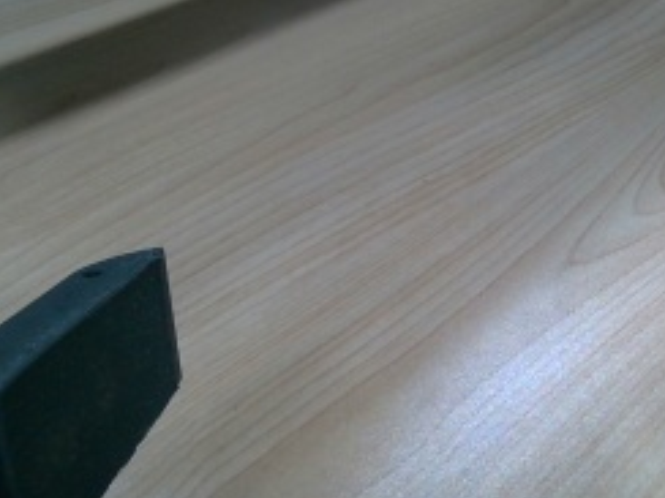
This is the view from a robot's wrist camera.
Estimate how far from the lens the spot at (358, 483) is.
Roughly 6.5in.

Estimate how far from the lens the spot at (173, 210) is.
Roughly 10.7in.

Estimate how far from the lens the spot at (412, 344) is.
Roughly 7.8in.

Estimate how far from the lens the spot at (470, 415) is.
Roughly 6.9in.

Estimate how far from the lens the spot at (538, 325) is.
Roughly 7.6in.

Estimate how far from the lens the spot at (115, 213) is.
Roughly 10.9in.

